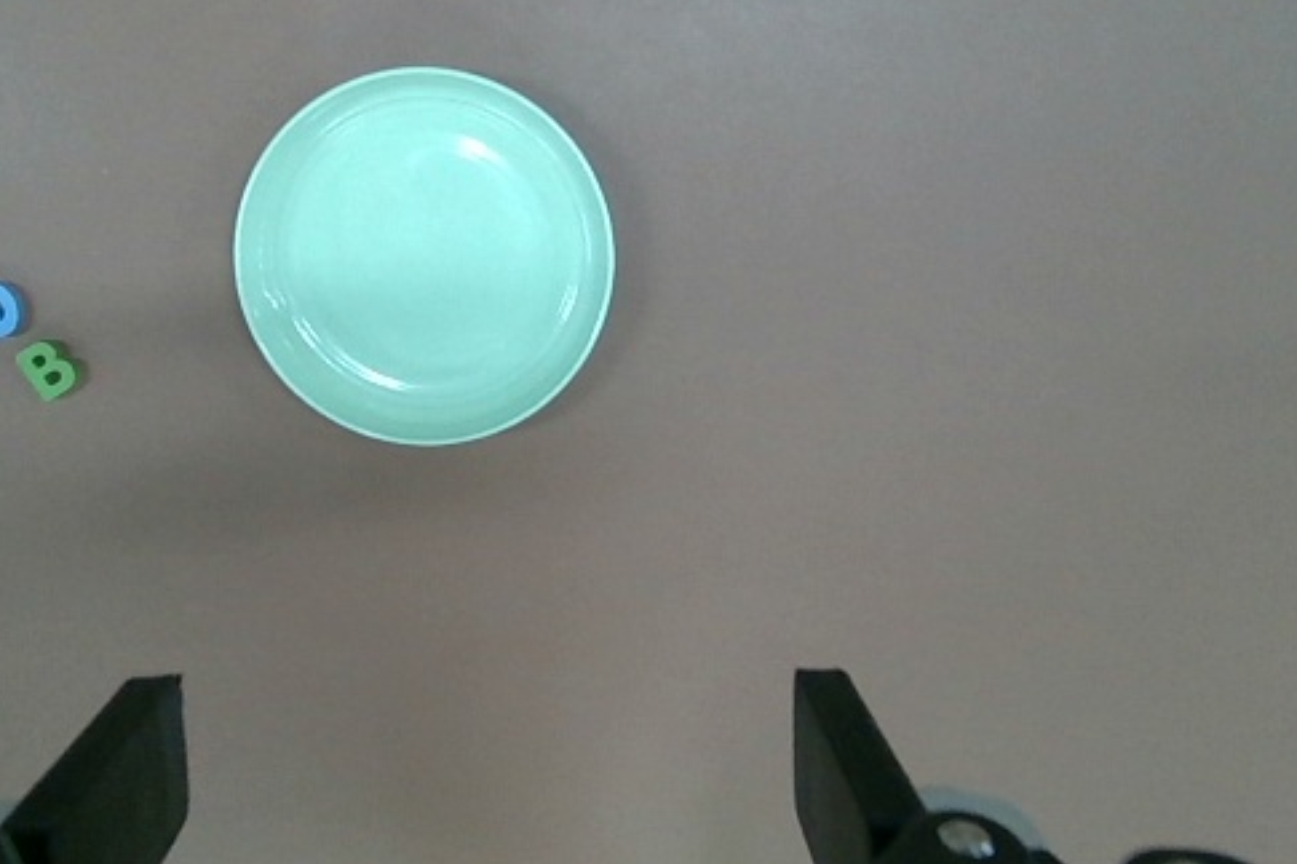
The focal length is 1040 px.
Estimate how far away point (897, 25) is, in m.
0.545
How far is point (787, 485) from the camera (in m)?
0.588
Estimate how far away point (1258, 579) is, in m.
0.597
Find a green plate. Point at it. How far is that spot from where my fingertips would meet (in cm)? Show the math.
Where the fingertips would meet: at (488, 691), depth ≈ 16.4 cm
Green plate: at (421, 260), depth ≈ 56.3 cm
Forward = object depth − fingertip depth = 56.3 − 16.4 = 39.9 cm
Right of the fingertips ≈ -6.3 cm
Down from the fingertips ≈ -8.9 cm
Distance = √(forward² + right² + down²) = √(39.9² + (-6.3)² + (-8.9)²) = 41.4 cm
